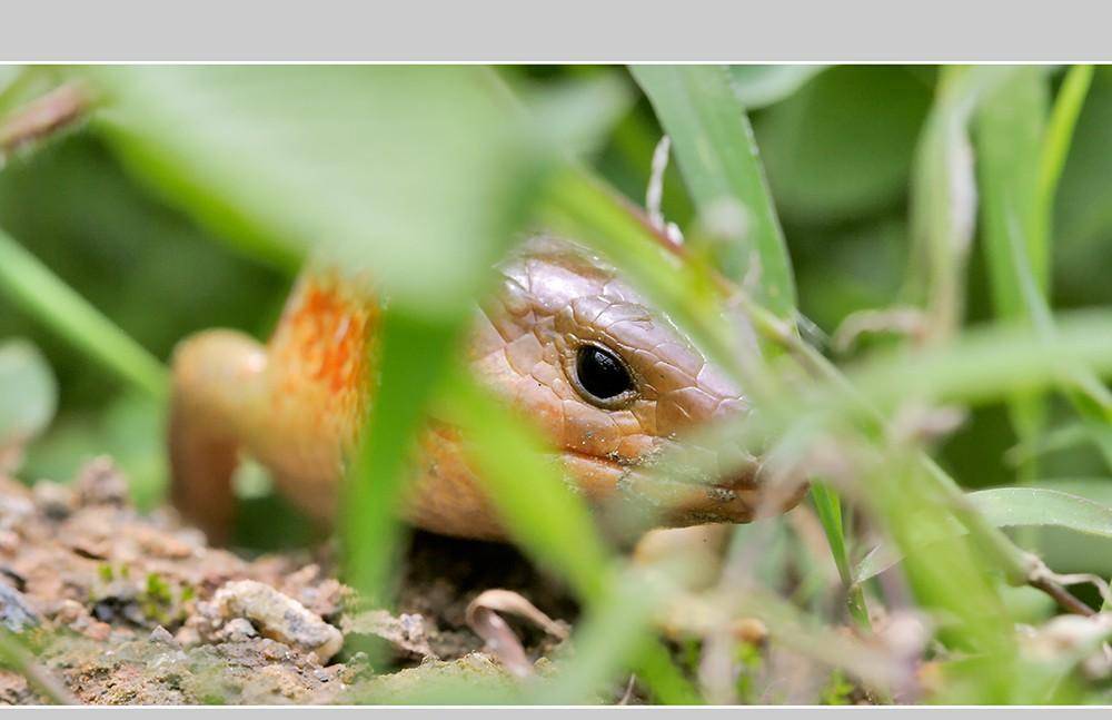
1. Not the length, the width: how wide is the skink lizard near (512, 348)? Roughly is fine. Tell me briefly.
Probably around 0.02 m.
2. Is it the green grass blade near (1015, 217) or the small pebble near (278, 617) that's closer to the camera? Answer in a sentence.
That's the small pebble.
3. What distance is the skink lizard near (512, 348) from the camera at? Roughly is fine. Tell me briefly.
Estimated at 0.16 m.
